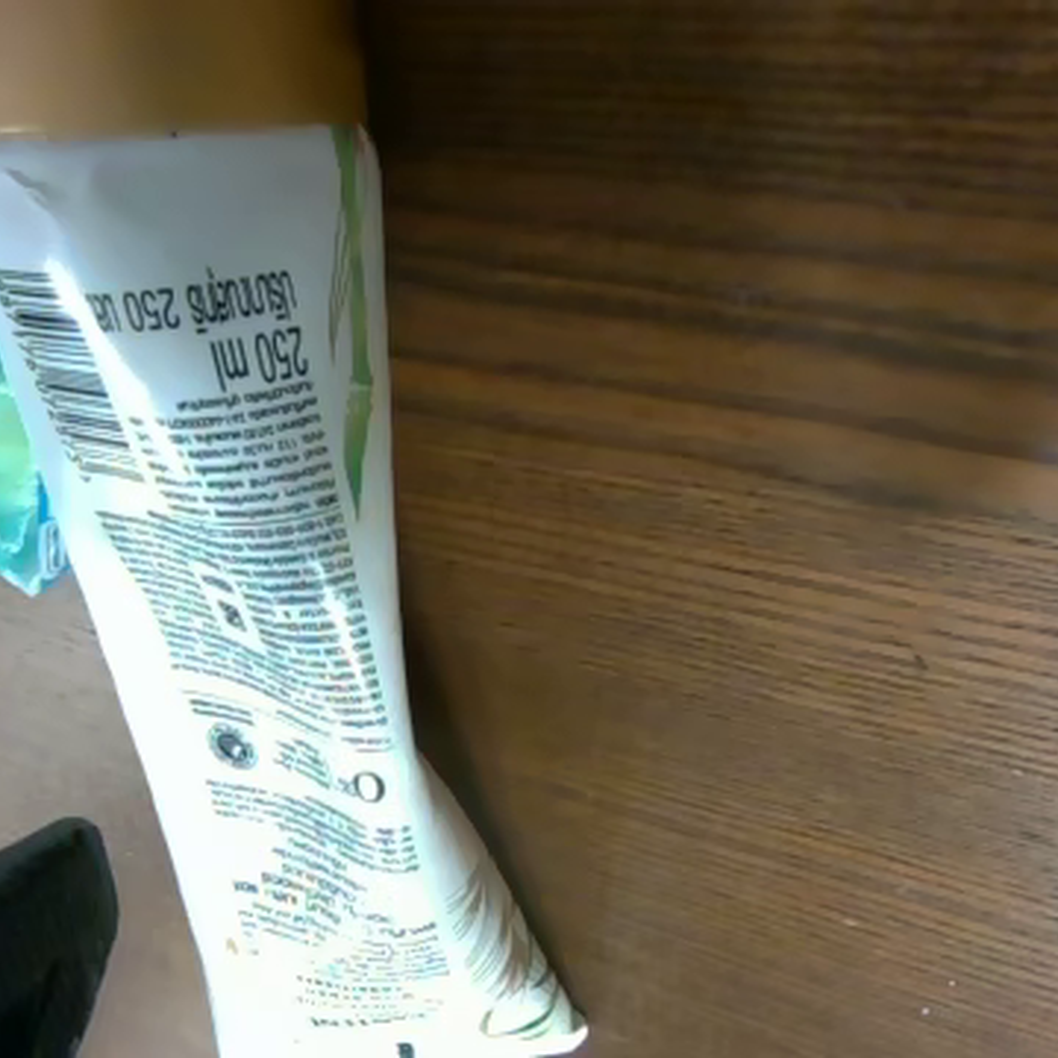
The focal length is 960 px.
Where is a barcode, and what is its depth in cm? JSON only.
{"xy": [48, 336], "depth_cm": 10.2}
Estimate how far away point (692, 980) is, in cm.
17.7
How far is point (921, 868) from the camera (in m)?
0.145
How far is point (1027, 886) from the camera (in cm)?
13.9
